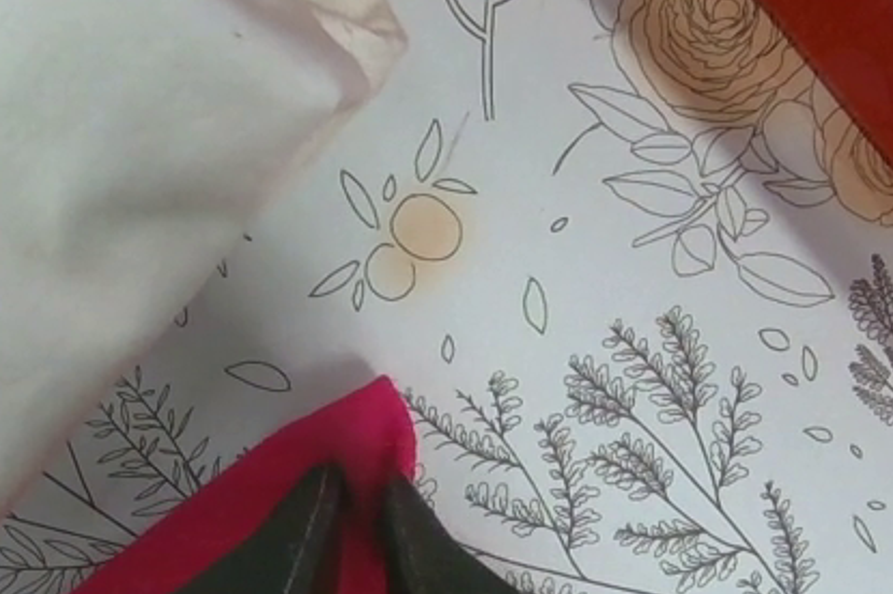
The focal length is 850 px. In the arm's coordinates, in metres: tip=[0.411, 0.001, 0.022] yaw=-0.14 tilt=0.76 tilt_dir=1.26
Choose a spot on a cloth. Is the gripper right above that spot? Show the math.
Cloth: pixel (1, 95)
Spot straight below the gripper: (353, 485)
Error right in the image ≈ -0.048 m
Error up in the image ≈ 0.058 m
Image right, in the arm's axes = (cos(yaw), sin(yaw)) = (cos(-0.14), sin(-0.14)) = (0.990, -0.140)
Image up, in the arm's axes = (-sin(yaw), cos(yaw)) = (0.140, 0.990)
Move = error right × image right + error up × image up = -0.048 × (0.990, -0.140) + 0.058 × (0.140, 0.990) = (-0.039, 0.064) m
Goal = tip + move = (0.411, 0.001) + (-0.039, 0.064) = (0.372, 0.065) m
Distance to move = √((-0.039)² + 0.064²) = 0.075 m
Lined up (within 0.02 m)? 0.075 ≥ 0.02, so no
